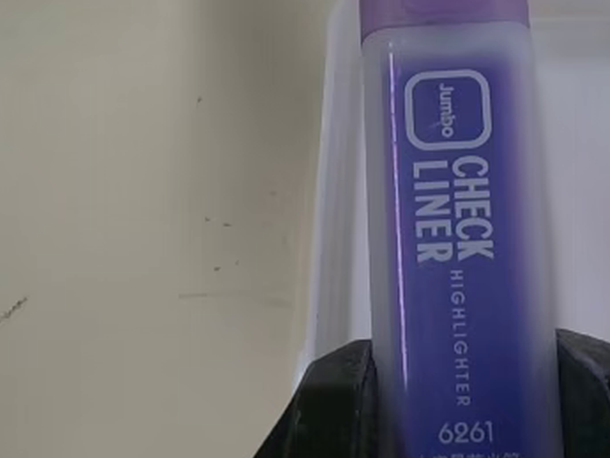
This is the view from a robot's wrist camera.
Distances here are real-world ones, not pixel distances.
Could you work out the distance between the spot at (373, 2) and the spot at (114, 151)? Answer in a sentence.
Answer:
Taking depth into account, the spot at (373, 2) and the spot at (114, 151) are 3.7 inches apart.
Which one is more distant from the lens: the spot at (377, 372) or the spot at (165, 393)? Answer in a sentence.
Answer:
Between the spot at (377, 372) and the spot at (165, 393), the greater distance from the camera belongs to the spot at (165, 393).
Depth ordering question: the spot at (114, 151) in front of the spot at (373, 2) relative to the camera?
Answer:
nope
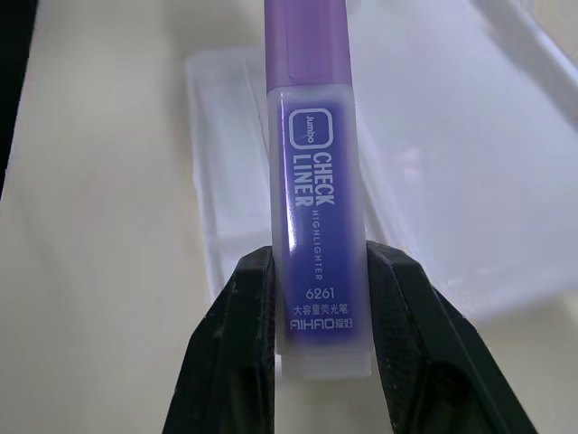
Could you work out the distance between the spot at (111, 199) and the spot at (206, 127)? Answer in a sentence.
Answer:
Taking depth into account, the spot at (111, 199) and the spot at (206, 127) are 2.7 inches apart.
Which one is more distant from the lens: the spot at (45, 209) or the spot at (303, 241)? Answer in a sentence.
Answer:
Between the spot at (45, 209) and the spot at (303, 241), the greater distance from the camera belongs to the spot at (45, 209).
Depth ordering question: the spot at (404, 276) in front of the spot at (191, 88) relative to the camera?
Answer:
yep
